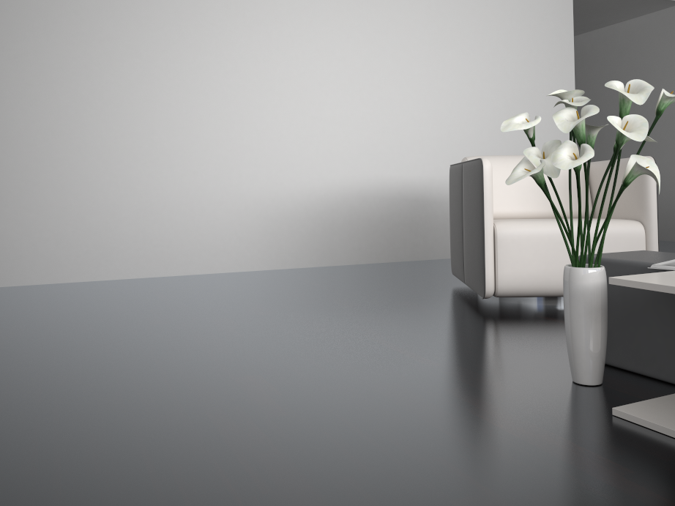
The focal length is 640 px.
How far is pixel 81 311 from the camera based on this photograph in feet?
9.61

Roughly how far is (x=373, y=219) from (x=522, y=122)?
2.97 m

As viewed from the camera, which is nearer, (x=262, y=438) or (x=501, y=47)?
(x=262, y=438)

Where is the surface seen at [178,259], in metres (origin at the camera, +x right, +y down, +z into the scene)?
(-1.00, 0.04, 4.10)

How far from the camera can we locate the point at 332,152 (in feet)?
14.6

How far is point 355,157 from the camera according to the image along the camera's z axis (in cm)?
454

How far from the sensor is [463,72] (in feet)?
15.9

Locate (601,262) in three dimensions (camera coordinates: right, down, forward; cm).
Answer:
(78, 3, 192)

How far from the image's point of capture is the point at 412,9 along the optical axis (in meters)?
4.63

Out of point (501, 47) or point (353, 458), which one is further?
point (501, 47)

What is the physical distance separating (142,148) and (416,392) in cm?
282

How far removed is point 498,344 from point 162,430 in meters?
1.18

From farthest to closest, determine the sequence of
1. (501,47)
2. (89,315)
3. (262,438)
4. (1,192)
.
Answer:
(501,47) > (1,192) > (89,315) > (262,438)

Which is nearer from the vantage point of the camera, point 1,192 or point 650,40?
point 1,192

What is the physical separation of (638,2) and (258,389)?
18.7 feet

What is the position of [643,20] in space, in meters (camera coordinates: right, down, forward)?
(3.10, -2.33, 6.22)

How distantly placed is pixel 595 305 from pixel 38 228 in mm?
3173

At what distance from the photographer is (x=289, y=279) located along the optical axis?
12.8ft

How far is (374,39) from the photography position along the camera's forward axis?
4519mm

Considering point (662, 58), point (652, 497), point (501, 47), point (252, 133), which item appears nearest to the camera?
point (652, 497)

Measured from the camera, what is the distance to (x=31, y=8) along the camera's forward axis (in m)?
3.62

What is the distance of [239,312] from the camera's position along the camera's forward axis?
9.39 feet

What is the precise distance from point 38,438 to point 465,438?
91cm
